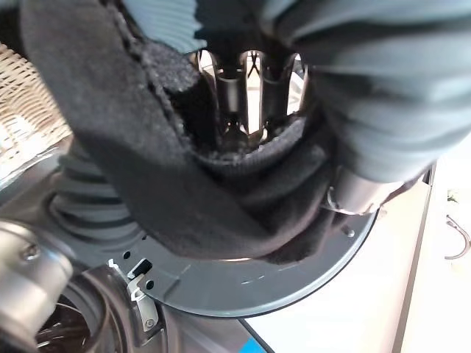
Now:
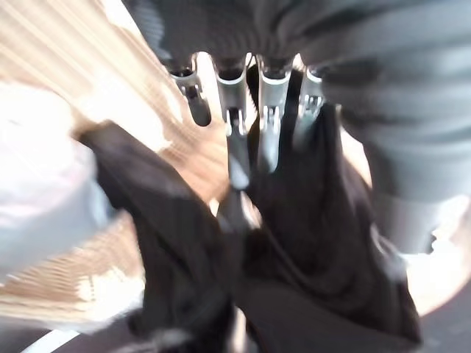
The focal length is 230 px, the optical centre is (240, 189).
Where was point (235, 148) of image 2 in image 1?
moved
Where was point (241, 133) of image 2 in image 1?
moved
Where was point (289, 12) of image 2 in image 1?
on the gripper
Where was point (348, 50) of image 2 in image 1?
on the gripper
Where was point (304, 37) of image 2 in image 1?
on the gripper
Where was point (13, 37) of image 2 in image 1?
out of view
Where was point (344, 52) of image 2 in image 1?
on the gripper
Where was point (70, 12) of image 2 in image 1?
out of view
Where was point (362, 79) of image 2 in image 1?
on the gripper
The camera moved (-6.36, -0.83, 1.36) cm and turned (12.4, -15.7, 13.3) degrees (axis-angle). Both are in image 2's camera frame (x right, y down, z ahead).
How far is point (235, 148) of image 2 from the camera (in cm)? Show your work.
In image 1: it moved, so can't triangulate
Depth ≈ 11.5 cm
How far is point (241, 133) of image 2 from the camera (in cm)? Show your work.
In image 1: it moved, so can't triangulate
Depth ≈ 11.0 cm
